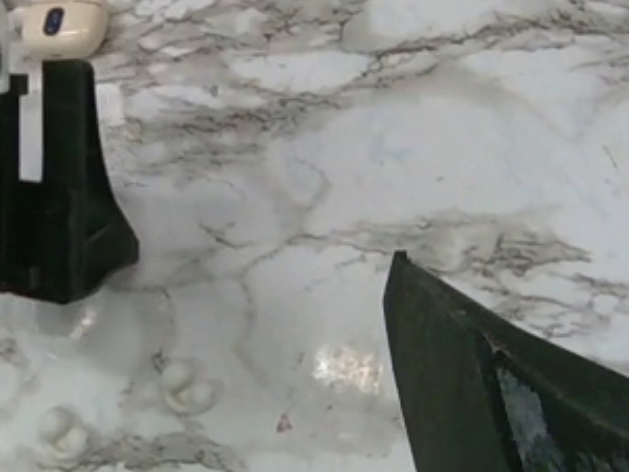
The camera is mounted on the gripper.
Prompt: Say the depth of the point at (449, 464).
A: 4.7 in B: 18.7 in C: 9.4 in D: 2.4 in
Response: A

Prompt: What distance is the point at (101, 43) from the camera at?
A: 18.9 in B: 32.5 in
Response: A

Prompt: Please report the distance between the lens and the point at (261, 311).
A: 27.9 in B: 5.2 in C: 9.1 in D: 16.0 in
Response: D

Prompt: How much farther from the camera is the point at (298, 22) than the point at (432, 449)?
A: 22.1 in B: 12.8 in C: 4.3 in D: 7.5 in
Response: B

